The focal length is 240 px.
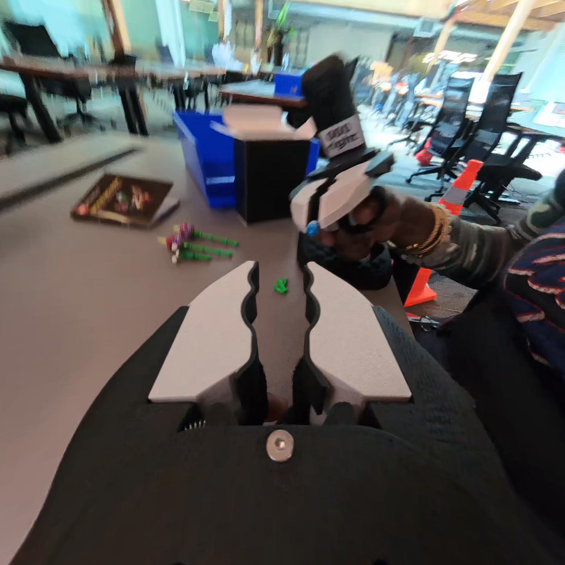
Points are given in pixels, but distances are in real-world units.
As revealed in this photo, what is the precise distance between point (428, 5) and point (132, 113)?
6.182 m

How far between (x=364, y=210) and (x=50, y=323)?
0.297 metres

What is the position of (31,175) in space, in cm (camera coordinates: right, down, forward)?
(-47.5, -20.2, 44.8)

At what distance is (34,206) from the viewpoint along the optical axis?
366 mm

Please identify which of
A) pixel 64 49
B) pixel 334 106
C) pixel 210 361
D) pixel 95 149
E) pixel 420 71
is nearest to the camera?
pixel 210 361

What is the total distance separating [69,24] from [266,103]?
490.0 centimetres

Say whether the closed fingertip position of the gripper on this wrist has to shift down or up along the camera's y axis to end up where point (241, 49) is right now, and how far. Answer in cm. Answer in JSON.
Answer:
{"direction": "up", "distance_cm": 484.4}

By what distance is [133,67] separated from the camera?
7.225 ft

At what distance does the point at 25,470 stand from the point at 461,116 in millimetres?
3386

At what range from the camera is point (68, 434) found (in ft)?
0.514

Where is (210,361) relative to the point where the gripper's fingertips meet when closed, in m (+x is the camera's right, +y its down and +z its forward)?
(-0.021, 0.034, -0.072)

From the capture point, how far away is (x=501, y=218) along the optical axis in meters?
2.245

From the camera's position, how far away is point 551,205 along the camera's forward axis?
29.1 centimetres

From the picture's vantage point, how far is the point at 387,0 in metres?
4.750

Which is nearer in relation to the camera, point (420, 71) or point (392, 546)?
point (392, 546)

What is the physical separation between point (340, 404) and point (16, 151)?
3873 millimetres

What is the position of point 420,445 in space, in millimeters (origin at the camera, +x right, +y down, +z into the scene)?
(31, 36, 53)

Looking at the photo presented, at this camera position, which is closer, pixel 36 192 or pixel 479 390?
pixel 479 390

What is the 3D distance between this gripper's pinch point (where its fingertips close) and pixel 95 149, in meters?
0.724

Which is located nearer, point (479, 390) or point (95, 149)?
point (479, 390)

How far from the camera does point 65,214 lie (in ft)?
1.173

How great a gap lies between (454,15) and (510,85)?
5325 mm

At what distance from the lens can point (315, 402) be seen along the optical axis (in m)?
0.076

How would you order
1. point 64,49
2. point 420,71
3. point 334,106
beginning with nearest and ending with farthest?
point 334,106 → point 64,49 → point 420,71

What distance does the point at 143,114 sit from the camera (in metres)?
2.856

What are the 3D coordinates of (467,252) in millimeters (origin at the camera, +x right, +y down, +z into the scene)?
(256, -42, 328)

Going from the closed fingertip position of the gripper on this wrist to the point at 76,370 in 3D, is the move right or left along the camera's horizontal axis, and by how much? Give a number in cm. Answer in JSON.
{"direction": "left", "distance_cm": 16.2}
